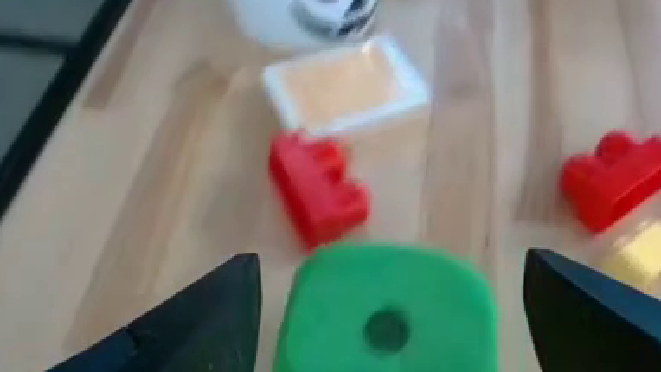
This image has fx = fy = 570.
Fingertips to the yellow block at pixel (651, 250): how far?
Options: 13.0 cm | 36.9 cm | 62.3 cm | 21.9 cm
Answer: 21.9 cm
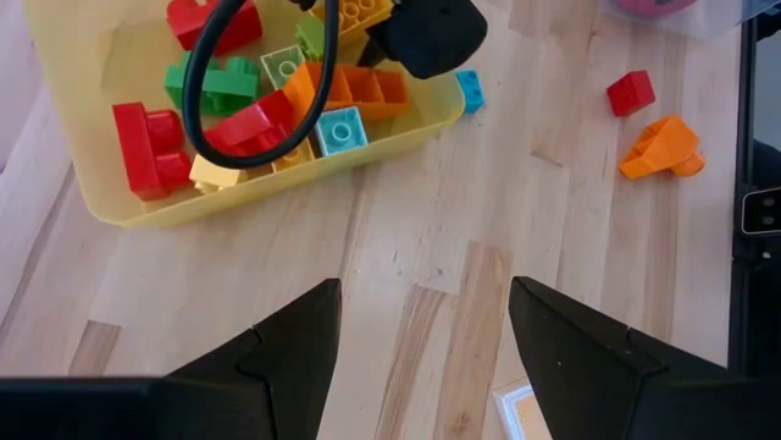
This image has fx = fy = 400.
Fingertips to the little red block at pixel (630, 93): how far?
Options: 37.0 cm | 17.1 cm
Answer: 37.0 cm
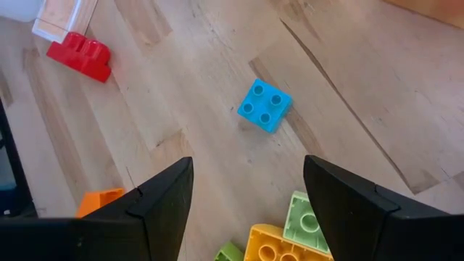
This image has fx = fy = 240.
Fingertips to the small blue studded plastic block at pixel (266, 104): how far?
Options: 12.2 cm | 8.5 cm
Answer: 8.5 cm
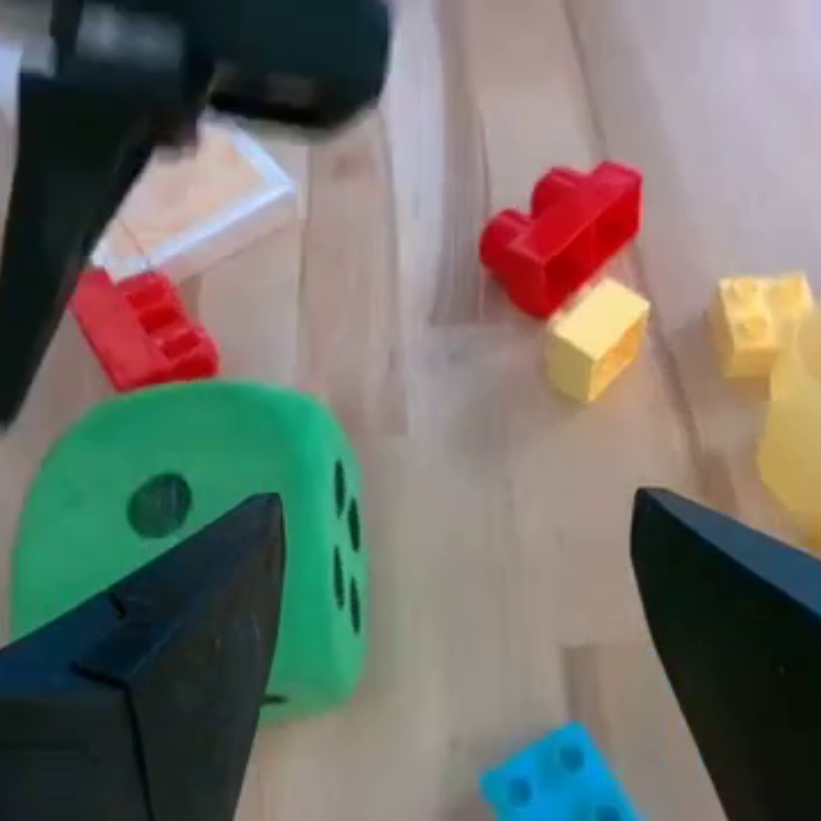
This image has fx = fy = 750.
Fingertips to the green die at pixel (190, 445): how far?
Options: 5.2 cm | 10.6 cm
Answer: 10.6 cm
